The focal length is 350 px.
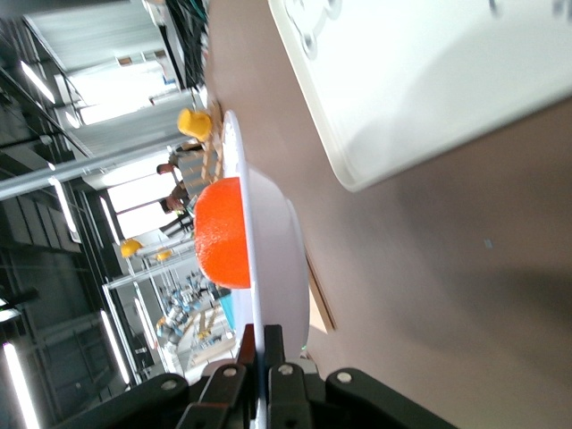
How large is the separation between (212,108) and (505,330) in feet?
2.942

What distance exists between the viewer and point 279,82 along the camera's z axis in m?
0.506

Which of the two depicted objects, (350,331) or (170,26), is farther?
(170,26)

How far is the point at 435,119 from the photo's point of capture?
0.247m

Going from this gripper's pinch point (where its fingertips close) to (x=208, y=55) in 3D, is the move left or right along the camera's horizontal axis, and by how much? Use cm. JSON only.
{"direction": "left", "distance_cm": 19.5}

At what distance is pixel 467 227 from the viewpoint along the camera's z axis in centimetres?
25.9

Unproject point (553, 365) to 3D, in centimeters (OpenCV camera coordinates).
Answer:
(17.7, 10.0, 22.9)

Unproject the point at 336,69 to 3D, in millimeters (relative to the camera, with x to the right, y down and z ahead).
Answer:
(48, -147, 344)

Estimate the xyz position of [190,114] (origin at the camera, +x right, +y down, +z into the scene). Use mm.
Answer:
(-267, -277, 944)

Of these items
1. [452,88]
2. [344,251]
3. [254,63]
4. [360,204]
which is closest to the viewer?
[452,88]

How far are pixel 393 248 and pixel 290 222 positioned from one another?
203mm

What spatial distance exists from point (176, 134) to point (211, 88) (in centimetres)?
34.6

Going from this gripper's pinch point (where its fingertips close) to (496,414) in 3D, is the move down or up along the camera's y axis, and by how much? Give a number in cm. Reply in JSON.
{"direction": "down", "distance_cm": 11.4}

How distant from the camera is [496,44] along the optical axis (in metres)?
0.188

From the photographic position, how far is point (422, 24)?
229 millimetres

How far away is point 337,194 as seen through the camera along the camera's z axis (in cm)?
45.4

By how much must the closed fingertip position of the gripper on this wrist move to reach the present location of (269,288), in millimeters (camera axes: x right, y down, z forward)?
(1, -24, 9)

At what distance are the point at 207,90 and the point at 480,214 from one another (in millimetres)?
970

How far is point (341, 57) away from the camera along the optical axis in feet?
1.079

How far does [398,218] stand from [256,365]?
9.76 inches

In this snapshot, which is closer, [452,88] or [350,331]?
[452,88]

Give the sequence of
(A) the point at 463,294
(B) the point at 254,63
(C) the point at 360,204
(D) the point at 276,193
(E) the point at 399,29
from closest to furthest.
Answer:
(D) the point at 276,193 → (E) the point at 399,29 → (A) the point at 463,294 → (C) the point at 360,204 → (B) the point at 254,63

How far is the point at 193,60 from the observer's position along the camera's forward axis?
38.64 inches

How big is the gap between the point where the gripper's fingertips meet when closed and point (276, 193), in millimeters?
83

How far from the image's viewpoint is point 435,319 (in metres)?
0.340

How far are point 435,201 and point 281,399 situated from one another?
0.231 m
